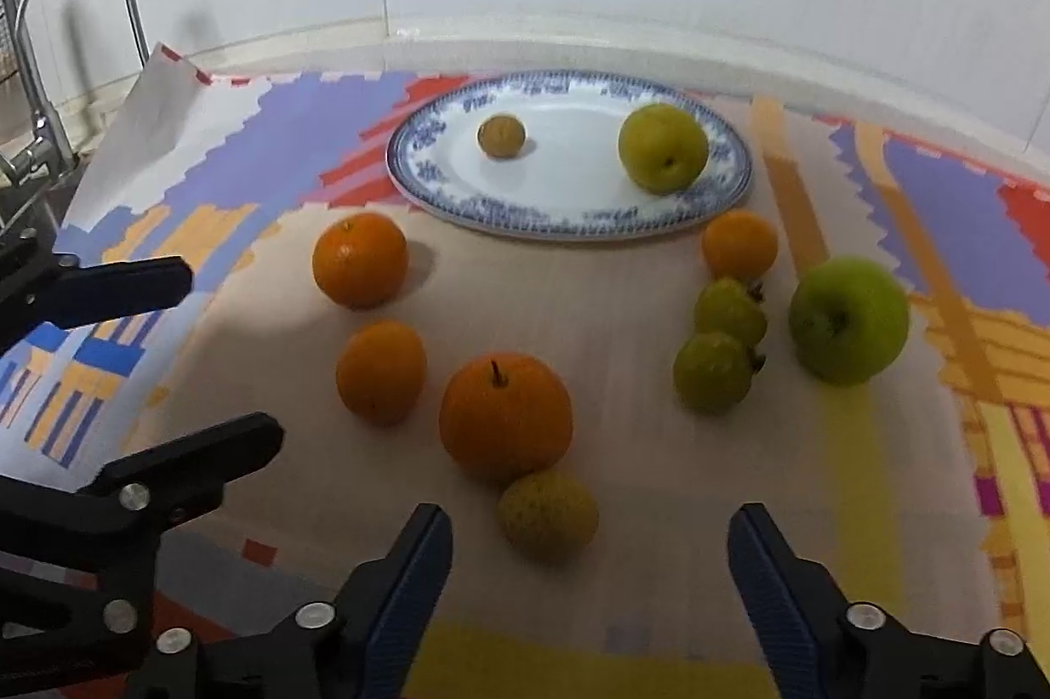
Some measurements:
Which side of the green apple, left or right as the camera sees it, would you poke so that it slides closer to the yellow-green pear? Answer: right
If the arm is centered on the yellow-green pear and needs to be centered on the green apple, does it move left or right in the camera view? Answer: right
